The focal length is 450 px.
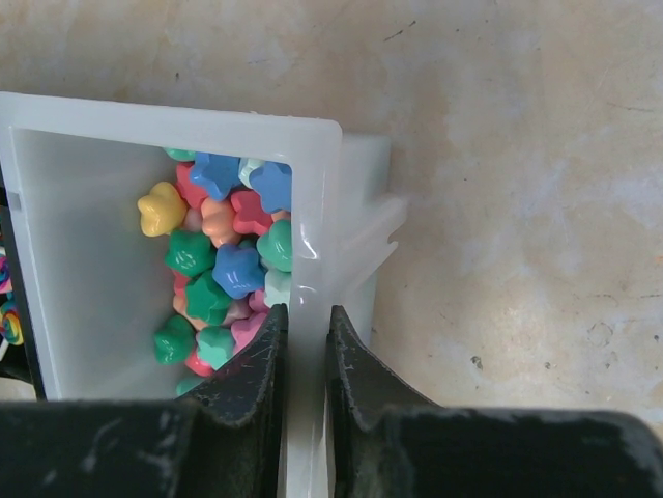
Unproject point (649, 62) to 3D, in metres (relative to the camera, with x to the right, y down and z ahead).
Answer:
(0.093, -0.054, 0.132)

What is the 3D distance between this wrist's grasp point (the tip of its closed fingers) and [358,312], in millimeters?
34

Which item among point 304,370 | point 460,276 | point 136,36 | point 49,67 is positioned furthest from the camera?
point 49,67

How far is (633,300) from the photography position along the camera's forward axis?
15.1cm

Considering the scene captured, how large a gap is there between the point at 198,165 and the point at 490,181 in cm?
11.2

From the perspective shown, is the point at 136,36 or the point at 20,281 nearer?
the point at 20,281

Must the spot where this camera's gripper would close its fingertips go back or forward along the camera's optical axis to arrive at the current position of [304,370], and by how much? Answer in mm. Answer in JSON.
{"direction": "back", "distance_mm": 30}

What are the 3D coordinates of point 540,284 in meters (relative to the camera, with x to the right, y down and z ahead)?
(0.075, 0.013, 0.162)

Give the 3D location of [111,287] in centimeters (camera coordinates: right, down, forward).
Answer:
(-9.2, 1.6, 18.5)

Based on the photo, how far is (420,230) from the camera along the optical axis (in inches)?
6.90

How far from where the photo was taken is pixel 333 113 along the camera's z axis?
0.176 m

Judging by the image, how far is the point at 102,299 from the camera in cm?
18.1

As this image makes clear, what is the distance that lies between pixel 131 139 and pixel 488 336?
0.471 feet

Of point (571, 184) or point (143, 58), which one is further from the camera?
point (143, 58)

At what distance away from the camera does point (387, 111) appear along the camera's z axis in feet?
0.549

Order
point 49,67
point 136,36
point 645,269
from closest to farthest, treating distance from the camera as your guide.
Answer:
point 645,269 → point 136,36 → point 49,67

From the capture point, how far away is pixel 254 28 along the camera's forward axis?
0.592ft

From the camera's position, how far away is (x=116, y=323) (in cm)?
19.0

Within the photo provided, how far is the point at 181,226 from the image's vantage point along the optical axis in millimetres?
199

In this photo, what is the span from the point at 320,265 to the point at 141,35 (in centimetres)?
16.4

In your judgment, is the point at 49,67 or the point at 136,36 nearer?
the point at 136,36

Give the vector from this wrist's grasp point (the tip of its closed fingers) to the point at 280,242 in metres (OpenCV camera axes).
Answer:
(-0.012, -0.024, 0.018)

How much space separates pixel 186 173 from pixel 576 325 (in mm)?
164

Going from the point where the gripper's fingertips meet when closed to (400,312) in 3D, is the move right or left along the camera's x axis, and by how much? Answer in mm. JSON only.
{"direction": "right", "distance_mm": 36}

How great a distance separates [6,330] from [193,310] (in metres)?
0.143

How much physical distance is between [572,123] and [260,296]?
13.2 centimetres

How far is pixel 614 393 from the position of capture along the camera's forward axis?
162 millimetres
